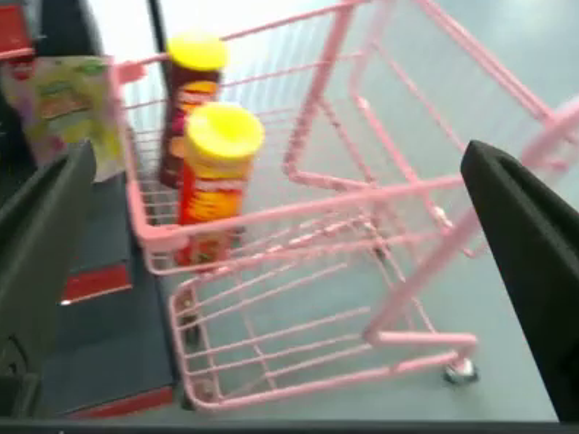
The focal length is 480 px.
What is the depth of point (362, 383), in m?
1.09
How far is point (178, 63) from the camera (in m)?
0.52
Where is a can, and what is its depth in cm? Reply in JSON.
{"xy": [223, 127], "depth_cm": 43.3}
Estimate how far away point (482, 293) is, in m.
1.24
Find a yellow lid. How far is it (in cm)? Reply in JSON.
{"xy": [194, 48], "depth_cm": 52.5}
